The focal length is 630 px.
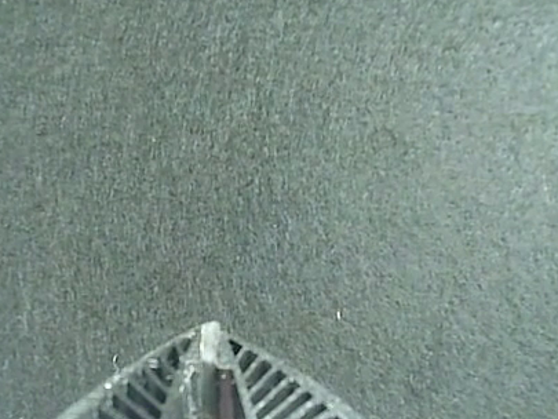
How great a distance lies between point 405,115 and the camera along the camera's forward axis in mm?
159

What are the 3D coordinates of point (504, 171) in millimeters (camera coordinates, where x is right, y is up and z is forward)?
(54, 9, 152)

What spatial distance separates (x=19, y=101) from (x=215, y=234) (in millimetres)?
73

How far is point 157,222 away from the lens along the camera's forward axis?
16.5 centimetres

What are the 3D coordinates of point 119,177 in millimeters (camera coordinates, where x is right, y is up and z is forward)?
(-43, 9, 170)

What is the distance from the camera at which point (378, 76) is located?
16.3 centimetres

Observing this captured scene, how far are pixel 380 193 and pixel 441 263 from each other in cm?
2.2

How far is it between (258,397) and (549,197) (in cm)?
8.8

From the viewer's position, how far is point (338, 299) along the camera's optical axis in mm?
151

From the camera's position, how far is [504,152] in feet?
0.504

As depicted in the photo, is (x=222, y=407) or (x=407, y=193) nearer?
(x=222, y=407)

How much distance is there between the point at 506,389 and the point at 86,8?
152mm

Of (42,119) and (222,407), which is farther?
(42,119)

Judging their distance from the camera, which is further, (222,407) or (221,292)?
(221,292)

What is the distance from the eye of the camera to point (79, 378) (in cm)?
15.8

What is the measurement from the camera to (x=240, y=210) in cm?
16.1

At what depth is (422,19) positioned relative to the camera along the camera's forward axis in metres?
0.165

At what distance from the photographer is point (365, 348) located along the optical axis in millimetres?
148

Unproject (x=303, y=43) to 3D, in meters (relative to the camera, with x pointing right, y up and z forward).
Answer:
(0.007, 0.044, 0.168)

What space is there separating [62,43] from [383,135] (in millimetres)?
97
